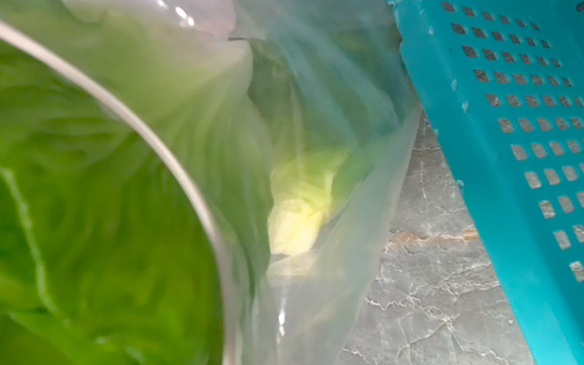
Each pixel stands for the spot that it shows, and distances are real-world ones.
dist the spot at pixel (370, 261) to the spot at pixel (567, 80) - 160 millimeters
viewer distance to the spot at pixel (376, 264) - 304 millimeters
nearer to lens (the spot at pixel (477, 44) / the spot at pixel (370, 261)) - The spot at pixel (477, 44)
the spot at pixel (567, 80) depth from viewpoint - 201 millimeters
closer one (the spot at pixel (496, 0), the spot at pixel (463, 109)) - The spot at pixel (463, 109)
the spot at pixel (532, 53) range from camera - 193 millimeters
